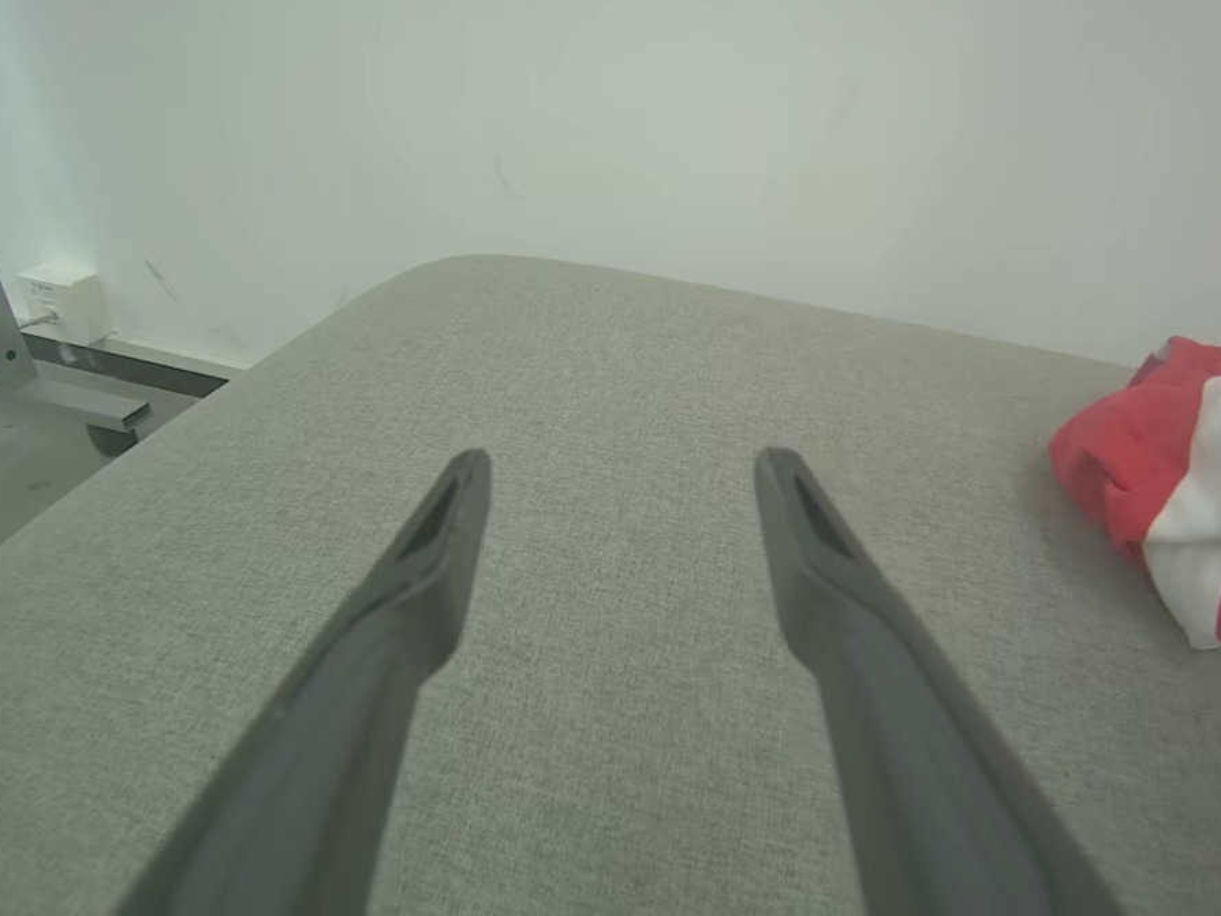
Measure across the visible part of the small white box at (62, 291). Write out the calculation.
Real span ≈ 10.3 cm
Edge pixels: (54, 262), (76, 343)
Apparent span = sqrt((76 - 54)^2 + (343 - 262)^2) = 84 px
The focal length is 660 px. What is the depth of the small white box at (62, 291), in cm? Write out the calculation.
Distance = focal length * real span / apparent span = 660 * 10.3 / 84 = 80.9 cm
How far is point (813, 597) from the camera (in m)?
0.085
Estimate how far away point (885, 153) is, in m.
0.582
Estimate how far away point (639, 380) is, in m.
0.359
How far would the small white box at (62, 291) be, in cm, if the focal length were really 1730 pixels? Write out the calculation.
Distance = focal length * real span / apparent span = 1730 * 10.3 / 84 = 212.1 cm
